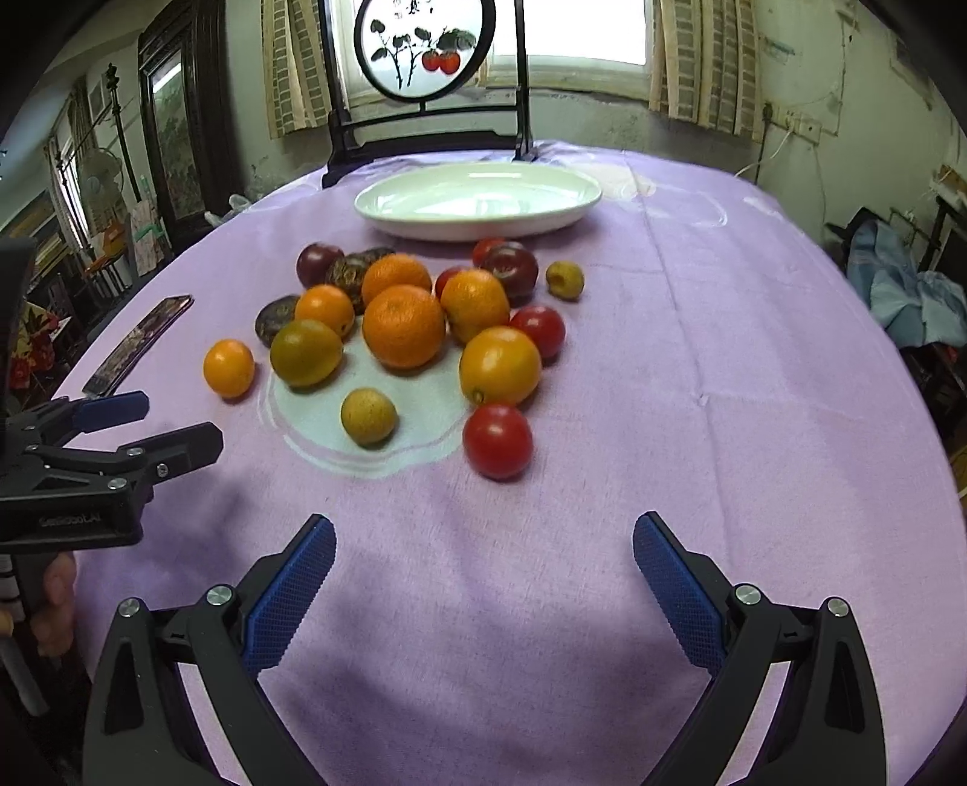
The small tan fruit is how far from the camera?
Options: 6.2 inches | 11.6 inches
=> 6.2 inches
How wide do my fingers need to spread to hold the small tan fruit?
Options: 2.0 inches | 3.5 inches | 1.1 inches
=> 1.1 inches
